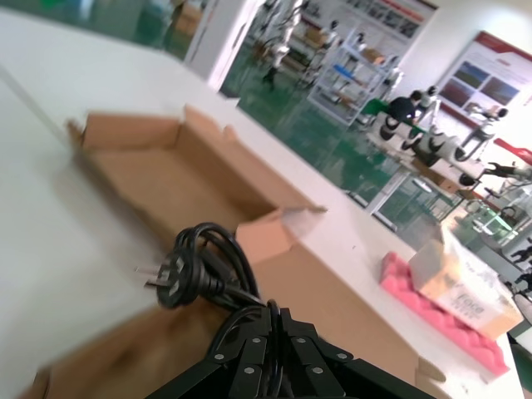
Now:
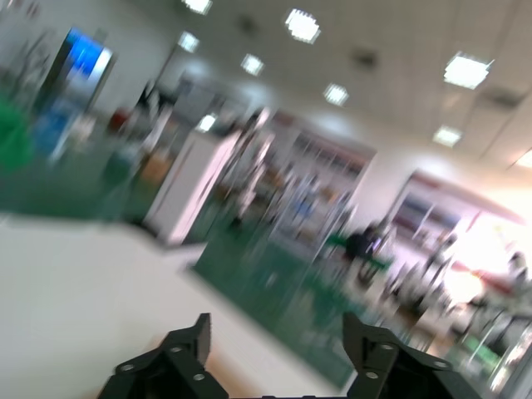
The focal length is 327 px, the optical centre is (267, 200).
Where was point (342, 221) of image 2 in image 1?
[383, 90]
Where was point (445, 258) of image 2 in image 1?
[488, 133]
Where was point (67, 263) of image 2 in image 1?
[120, 63]
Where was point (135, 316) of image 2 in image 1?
[176, 105]
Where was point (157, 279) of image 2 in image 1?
[193, 90]
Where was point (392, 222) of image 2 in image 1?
[441, 92]
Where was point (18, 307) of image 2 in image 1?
[92, 79]
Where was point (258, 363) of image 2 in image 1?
[271, 153]
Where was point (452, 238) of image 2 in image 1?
[503, 112]
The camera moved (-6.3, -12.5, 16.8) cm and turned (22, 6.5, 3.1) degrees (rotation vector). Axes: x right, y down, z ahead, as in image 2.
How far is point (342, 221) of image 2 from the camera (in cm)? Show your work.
In image 1: (383, 90)
Lens distortion: small
Without the rotation = (383, 90) rotated by (-22, -6.5, -3.1) degrees = (335, 216)
Shift in x = 335 − 342 = -7 px, too small to triangulate
Depth ≈ 642.7 cm
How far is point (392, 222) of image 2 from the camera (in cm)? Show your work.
In image 1: (441, 92)
Lens distortion: small
Without the rotation = (441, 92) rotated by (-22, -6.5, -3.1) degrees = (386, 216)
Shift in x = 386 − 392 = -6 px, too small to triangulate
Depth ≈ 625.9 cm
